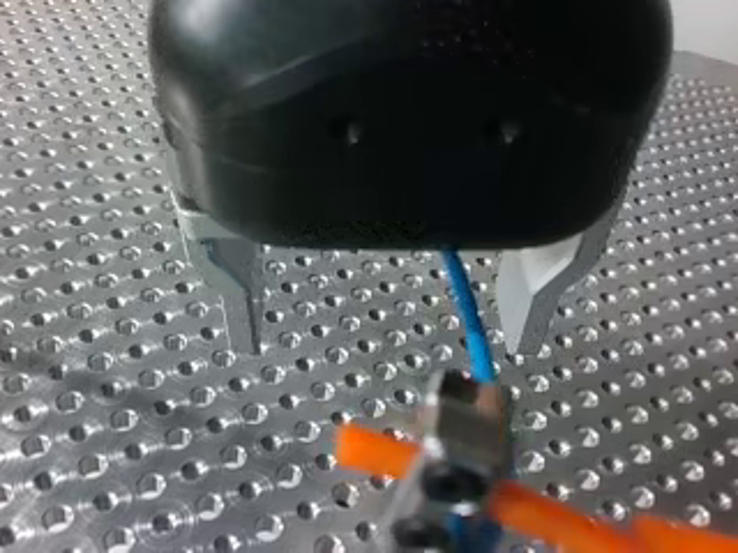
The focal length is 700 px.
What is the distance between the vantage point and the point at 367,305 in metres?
0.30

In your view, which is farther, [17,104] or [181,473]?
[17,104]

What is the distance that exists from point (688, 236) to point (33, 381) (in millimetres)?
342

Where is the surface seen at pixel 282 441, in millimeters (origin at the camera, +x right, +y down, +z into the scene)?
(-30, 58, 243)

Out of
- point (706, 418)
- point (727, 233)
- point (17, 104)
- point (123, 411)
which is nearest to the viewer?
point (123, 411)

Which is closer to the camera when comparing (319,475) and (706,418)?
(319,475)

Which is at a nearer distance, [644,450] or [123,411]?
[123,411]

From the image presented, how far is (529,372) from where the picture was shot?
29.5 centimetres

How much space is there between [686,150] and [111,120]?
36.6 centimetres

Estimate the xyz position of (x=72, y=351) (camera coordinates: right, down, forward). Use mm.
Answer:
(-110, 28, 254)

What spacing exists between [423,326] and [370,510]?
96mm

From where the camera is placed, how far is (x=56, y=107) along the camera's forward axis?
0.38 m

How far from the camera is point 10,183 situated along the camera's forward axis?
320mm

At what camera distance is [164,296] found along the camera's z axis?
0.28 m

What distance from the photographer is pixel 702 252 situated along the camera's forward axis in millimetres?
393

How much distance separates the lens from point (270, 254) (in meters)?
0.32

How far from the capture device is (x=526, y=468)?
25.6cm

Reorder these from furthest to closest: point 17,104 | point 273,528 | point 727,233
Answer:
point 727,233, point 17,104, point 273,528

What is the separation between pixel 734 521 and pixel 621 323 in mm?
101

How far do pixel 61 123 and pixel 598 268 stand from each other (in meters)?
0.29

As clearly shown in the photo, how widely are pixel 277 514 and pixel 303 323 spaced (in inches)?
3.45

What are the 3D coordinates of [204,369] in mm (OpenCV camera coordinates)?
(-62, 35, 260)

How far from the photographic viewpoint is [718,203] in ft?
1.44
